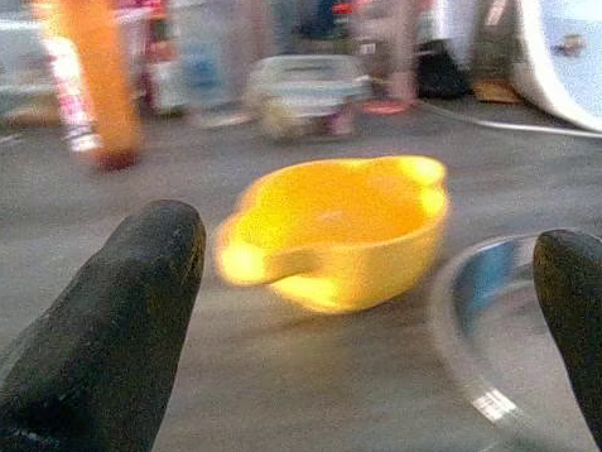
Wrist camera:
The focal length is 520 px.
Tell me the distance from the viewpoint to the yellow bowl @ (335, 227). Not visible? Then just say "absent".
About 305 mm from the camera.
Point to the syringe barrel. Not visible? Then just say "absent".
absent
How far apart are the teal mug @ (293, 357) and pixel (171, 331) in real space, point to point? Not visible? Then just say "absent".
absent
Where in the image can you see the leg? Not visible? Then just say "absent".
absent
